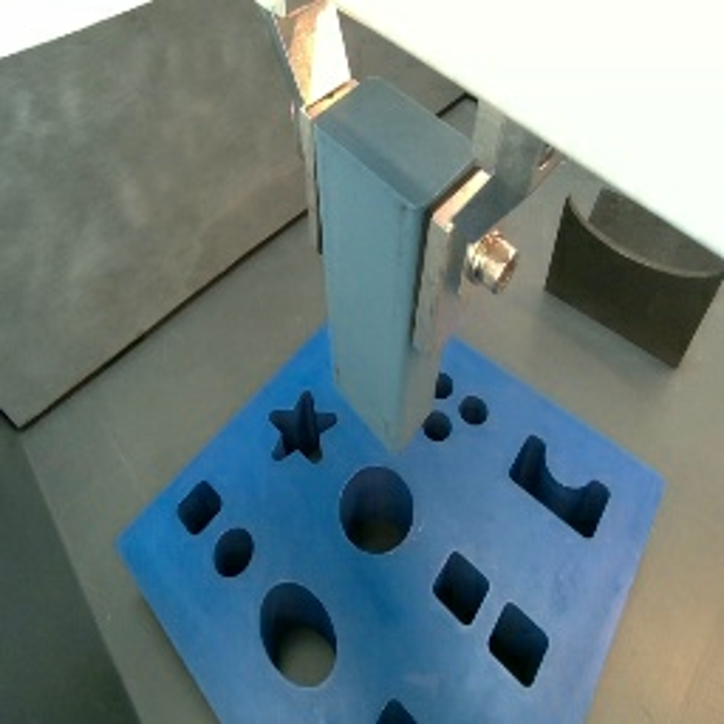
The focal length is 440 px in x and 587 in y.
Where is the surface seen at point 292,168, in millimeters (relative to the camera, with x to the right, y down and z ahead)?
(-69, -168, 503)

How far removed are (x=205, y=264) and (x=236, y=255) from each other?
3.3cm

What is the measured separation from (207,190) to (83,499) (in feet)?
0.818

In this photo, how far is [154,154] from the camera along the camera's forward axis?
0.429 meters

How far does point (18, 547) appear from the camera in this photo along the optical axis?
0.267m

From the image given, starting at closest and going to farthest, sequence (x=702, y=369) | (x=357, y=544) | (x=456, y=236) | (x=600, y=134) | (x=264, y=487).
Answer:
(x=600, y=134), (x=456, y=236), (x=264, y=487), (x=357, y=544), (x=702, y=369)

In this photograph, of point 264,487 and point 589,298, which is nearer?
point 264,487

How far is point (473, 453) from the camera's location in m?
0.272

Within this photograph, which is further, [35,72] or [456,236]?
[35,72]

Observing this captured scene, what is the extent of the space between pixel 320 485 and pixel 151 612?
5.08 inches

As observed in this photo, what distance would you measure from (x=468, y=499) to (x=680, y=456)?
18.4 centimetres

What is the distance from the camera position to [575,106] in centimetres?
7.1

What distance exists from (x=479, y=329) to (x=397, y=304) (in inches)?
11.28

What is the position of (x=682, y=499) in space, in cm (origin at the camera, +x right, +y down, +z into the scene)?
(22.8, 7.0, 30.3)

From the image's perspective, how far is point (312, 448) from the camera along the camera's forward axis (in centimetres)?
33.7

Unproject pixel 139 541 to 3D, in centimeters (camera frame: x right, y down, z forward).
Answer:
(-12.3, 7.6, 25.4)

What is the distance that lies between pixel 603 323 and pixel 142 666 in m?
0.409

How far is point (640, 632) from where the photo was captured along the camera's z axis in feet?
0.854

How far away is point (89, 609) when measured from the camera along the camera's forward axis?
284 millimetres

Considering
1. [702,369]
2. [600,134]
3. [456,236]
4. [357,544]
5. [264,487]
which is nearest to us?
[600,134]

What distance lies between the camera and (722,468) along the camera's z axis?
314 mm

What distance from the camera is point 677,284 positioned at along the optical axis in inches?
13.24

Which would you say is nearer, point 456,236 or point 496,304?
point 456,236
